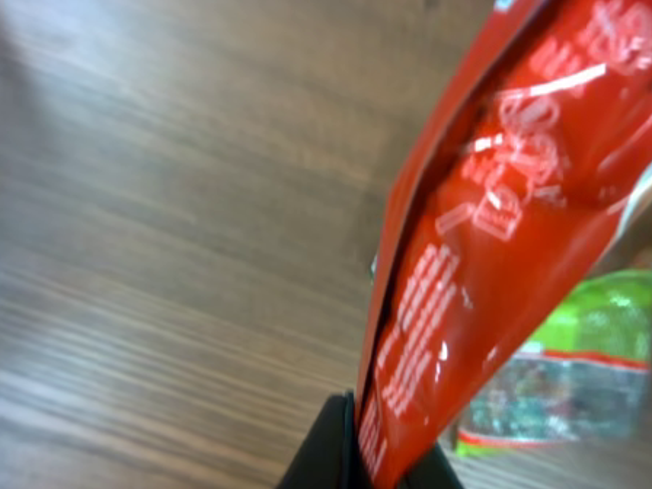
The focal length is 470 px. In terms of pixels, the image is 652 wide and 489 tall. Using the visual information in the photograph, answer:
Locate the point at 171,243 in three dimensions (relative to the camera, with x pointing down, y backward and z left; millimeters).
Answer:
(-1, -355, 111)

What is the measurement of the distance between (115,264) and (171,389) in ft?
0.337

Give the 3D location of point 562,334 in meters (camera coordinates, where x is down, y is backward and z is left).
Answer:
(0.058, -0.293, -0.154)

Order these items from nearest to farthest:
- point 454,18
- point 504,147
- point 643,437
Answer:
point 504,147
point 454,18
point 643,437

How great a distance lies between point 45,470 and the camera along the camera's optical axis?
0.385 meters

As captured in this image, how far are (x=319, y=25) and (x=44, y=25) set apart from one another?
18.6cm

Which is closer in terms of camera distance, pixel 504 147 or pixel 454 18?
pixel 504 147

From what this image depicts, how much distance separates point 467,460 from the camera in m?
0.370

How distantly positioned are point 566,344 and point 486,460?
134 mm

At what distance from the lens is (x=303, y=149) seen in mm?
341

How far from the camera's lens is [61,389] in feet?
1.228

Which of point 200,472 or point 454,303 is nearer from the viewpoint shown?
point 454,303

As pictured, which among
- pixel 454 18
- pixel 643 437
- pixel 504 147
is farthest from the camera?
pixel 643 437

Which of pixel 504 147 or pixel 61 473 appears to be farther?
pixel 61 473

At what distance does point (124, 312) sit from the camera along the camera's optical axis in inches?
14.31

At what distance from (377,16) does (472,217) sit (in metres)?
0.306

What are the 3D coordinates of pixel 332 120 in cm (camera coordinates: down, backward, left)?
(-8.9, -33.8, -0.5)

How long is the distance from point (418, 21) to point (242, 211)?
18.4 centimetres

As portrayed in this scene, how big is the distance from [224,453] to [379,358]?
349 millimetres

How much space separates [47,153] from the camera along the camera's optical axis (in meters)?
0.350

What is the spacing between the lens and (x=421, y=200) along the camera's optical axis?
0.224 ft

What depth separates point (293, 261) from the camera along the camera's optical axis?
353 millimetres

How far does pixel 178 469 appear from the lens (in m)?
0.380
